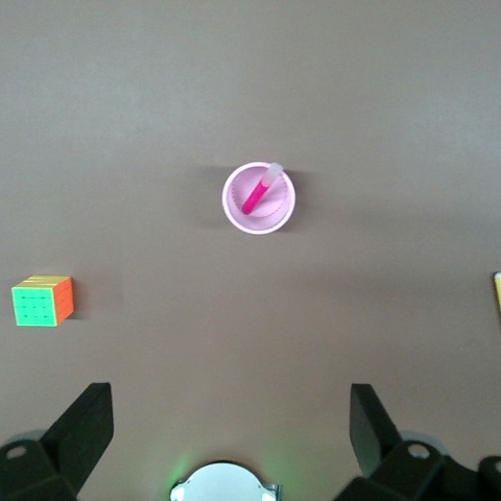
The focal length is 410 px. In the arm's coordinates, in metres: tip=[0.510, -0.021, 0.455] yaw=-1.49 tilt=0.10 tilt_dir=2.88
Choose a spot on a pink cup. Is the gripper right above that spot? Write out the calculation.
Pink cup: at (277, 216)
Going straight down, the gripper lands at: (260, 241)
Offset right in the image ≈ 0.024 m
Offset up in the image ≈ 0.042 m
Image right, in the arm's axes = (cos(yaw), sin(yaw)) = (cos(-1.49), sin(-1.49)) = (0.081, -0.997)
Image up, in the arm's axes = (-sin(yaw), cos(yaw)) = (0.997, 0.081)
Move = offset right × image right + offset up × image up = 0.024 × (0.081, -0.997) + 0.042 × (0.997, 0.081) = (0.044, -0.021) m
New position = tip + move = (0.510, -0.021) + (0.044, -0.021) = (0.554, -0.042) m
Distance to move = √(0.044² + (-0.021)²) = 0.049 m
Lined up (within 0.02 m)? 0.049 ≥ 0.02, so no
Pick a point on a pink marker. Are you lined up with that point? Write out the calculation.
Pink marker: at (273, 171)
Going straight down, the gripper lands at: (260, 241)
Offset right in the image ≈ 0.020 m
Offset up in the image ≈ 0.102 m
Image right, in the arm's axes = (cos(yaw), sin(yaw)) = (cos(-1.49), sin(-1.49)) = (0.081, -0.997)
Image up, in the arm's axes = (-sin(yaw), cos(yaw)) = (0.997, 0.081)
Move = offset right × image right + offset up × image up = 0.020 × (0.081, -0.997) + 0.102 × (0.997, 0.081) = (0.103, -0.012) m
New position = tip + move = (0.510, -0.021) + (0.103, -0.012) = (0.613, -0.033) m
Distance to move = √(0.103² + (-0.012)²) = 0.104 m
Lined up (within 0.02 m)? 0.104 ≥ 0.02, so no
